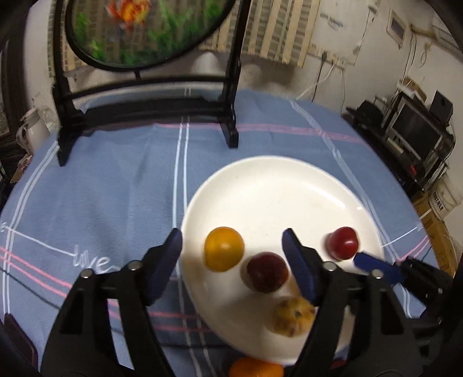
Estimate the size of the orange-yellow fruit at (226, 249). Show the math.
Physical span ≈ 3.5 cm
Endpoints: (204, 249), (244, 249)
Apparent span = 244 - 204 = 40 px
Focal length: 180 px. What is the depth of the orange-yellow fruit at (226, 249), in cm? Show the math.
Distance = focal length * physical span / apparent span = 180 * 3.5 / 40 = 15.8 cm
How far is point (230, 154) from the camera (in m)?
0.292
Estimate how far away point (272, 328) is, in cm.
11.9
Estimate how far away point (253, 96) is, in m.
0.463
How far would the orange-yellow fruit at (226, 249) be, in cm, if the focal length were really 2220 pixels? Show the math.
Distance = focal length * physical span / apparent span = 2220 * 3.5 / 40 = 194.2 cm
